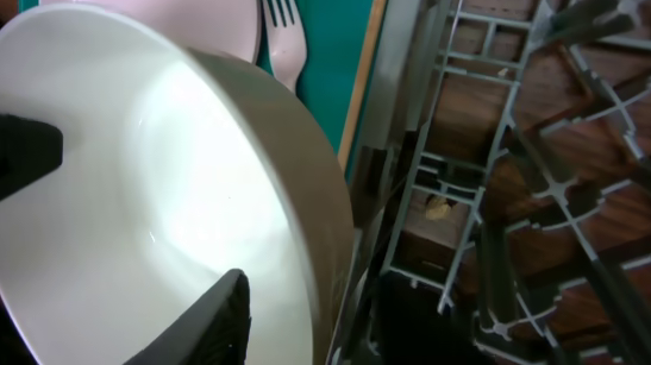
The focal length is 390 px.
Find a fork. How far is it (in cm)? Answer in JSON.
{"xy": [286, 38], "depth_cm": 22.8}
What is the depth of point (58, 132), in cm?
12.0
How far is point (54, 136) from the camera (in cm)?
11.8
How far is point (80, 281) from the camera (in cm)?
13.7
